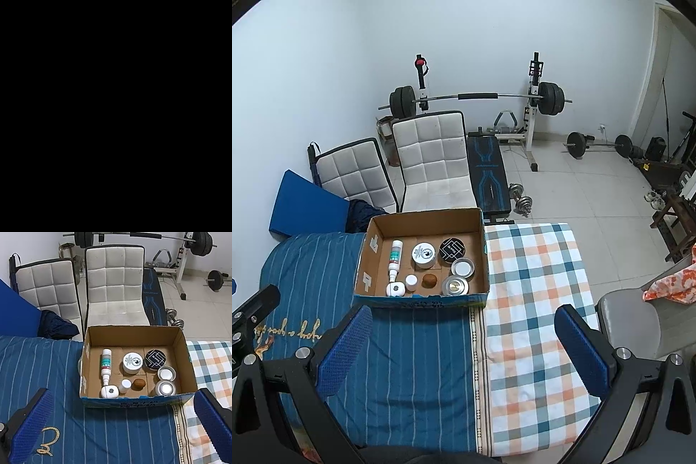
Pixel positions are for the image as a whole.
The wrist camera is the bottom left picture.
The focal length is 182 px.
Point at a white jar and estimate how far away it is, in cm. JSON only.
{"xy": [132, 362], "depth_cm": 61.4}
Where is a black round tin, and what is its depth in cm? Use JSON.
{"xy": [155, 360], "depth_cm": 63.0}
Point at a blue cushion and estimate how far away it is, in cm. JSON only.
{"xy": [4, 311], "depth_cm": 75.6}
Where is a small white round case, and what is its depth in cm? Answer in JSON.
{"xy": [110, 391], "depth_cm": 55.7}
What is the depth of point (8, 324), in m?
0.78
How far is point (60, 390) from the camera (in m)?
0.57
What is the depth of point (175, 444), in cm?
47.5
